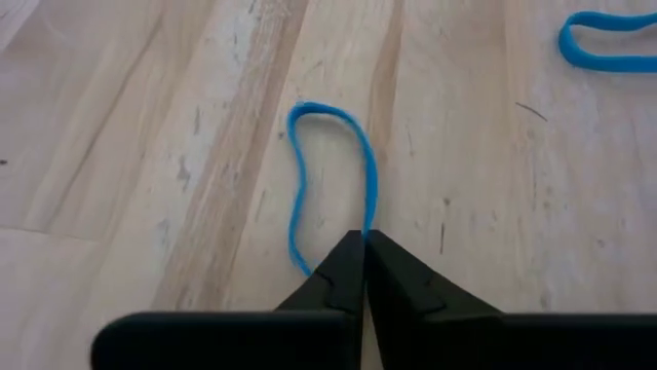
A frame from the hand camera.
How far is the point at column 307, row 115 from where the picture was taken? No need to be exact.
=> 5 inches
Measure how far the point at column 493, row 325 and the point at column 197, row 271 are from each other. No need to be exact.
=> 4 inches
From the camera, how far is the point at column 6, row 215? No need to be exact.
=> 5 inches
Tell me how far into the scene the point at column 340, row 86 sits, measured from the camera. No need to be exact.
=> 5 inches
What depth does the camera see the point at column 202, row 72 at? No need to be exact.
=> 6 inches
